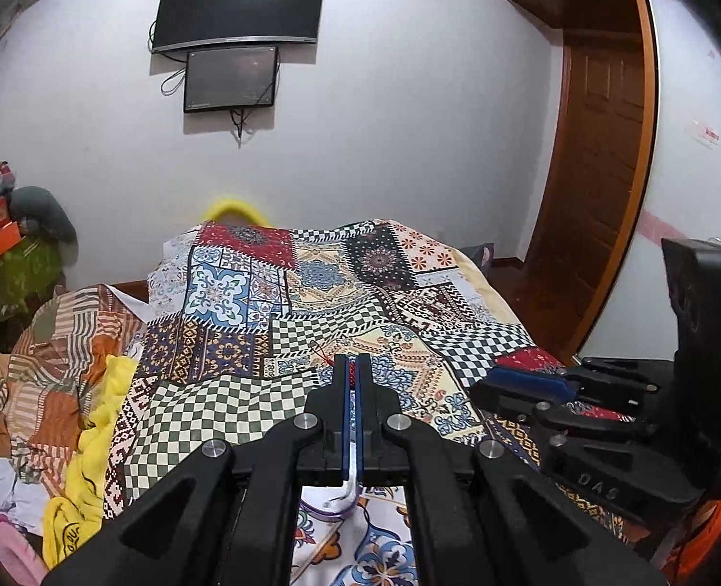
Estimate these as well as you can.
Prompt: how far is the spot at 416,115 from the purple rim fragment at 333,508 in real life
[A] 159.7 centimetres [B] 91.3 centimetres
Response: A

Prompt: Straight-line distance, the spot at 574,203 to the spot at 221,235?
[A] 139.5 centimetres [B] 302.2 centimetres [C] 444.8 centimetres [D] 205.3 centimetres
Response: D

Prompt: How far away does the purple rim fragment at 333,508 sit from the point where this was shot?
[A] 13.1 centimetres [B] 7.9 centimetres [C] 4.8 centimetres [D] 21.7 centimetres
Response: D

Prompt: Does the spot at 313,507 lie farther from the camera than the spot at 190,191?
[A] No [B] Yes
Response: A

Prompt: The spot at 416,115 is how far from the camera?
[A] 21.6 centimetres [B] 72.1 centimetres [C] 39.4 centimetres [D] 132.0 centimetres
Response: D

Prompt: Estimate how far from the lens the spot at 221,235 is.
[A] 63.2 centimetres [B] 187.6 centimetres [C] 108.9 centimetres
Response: A

